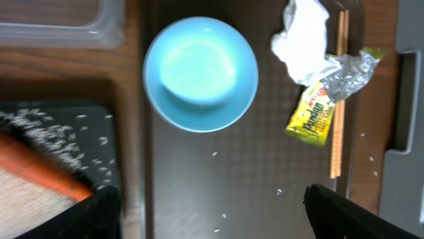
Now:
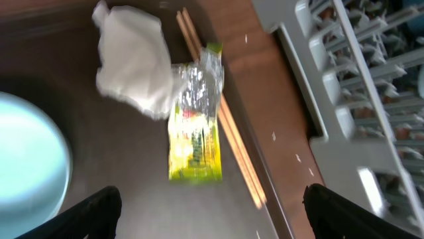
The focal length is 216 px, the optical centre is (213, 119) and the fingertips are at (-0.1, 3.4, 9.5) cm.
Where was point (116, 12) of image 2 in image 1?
out of view
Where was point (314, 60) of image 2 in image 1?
out of view
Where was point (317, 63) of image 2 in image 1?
out of view
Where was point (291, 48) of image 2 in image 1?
[416, 74]
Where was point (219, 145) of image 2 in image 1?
[330, 122]
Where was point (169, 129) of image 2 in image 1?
[303, 95]
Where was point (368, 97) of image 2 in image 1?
out of view
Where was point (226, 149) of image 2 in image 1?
[331, 127]
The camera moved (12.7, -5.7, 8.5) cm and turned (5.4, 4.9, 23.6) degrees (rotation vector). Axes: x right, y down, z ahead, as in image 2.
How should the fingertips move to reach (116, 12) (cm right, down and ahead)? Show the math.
In image 1: out of view, so can't triangulate
Estimated depth ≈ 21.5 cm
Right of the camera ≈ -9.8 cm
Down from the camera ≈ -10.8 cm
From the fingertips = (right, down, depth) - fingertips = (-9.8, -10.8, 21.5) - (-0.1, 3.4, 9.5) = (-9.7, -14.2, 12.0) cm
Between the fingers? no
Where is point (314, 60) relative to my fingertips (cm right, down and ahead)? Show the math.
In image 1: out of view, so can't triangulate
Estimated depth ≈ 23.0 cm
Right of the camera = (x - centre x) · depth / focal length = (314 - 213) · 23.0 / 216 = 10.8 cm
Down from the camera = (y - centre y) · depth / focal length = (60 - 119) · 23.0 / 216 = -6.3 cm
From the fingertips = (right, down, depth) - fingertips = (10.8, -6.3, 23.0) - (-0.1, 3.4, 9.5) = (10.9, -9.7, 13.5) cm
Between the fingers? no
